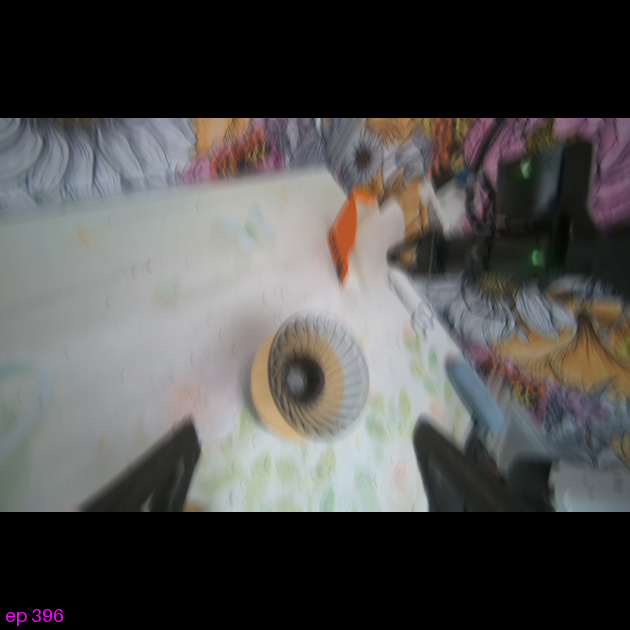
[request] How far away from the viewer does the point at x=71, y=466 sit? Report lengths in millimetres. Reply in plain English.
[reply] It's about 238 mm away.
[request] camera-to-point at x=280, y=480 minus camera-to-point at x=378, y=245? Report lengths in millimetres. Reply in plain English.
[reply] Something like -97 mm.
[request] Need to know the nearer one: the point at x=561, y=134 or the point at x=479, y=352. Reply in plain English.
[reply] The point at x=561, y=134 is closest.
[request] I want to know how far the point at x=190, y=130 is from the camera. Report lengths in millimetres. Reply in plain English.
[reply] Its depth is about 391 mm.
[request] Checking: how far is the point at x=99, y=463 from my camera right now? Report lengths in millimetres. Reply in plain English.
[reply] Maybe 247 mm.
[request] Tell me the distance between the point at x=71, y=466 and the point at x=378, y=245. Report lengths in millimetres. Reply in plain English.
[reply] Best guess: 497 mm.
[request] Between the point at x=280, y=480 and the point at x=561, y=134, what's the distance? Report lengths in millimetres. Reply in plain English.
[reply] About 690 mm apart.
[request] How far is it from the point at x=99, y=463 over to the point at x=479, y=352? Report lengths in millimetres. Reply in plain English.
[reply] About 809 mm.
